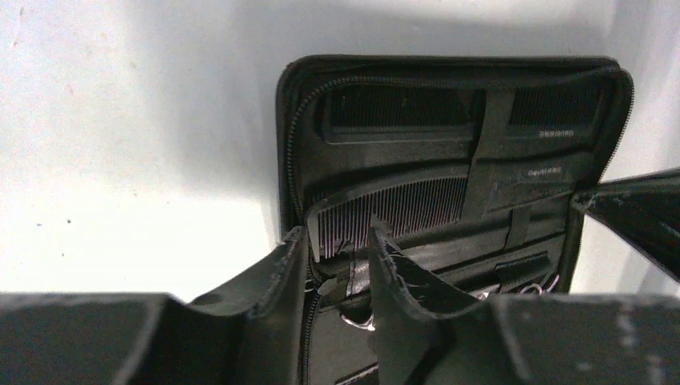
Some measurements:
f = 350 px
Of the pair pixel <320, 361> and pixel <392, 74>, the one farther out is pixel <320, 361>.
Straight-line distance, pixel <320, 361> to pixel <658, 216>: 21.6 centimetres.
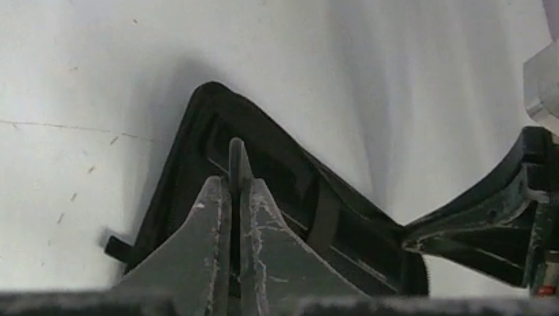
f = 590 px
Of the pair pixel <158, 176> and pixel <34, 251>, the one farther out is pixel <158, 176>.
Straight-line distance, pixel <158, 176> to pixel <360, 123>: 19.1 centimetres.
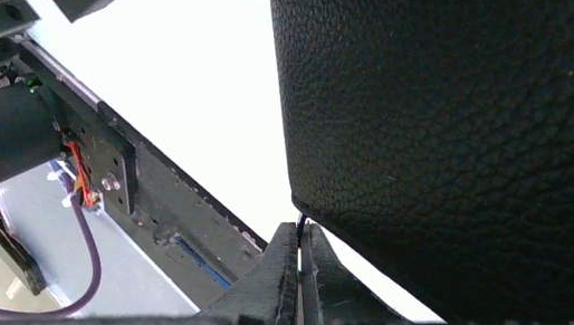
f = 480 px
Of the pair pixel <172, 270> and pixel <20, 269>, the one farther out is pixel <20, 269>.
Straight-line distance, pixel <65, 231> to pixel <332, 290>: 53.9 centimetres.
